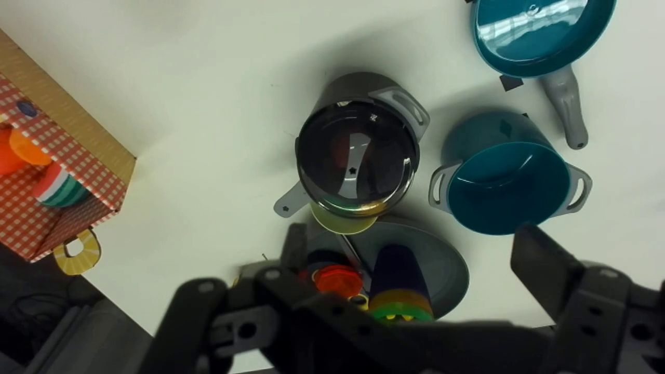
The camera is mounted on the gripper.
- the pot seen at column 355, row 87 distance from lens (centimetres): 35
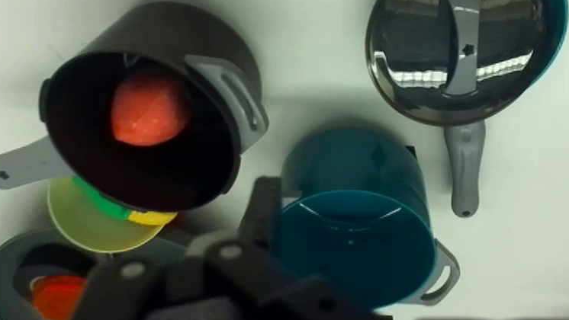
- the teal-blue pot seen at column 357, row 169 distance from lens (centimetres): 37
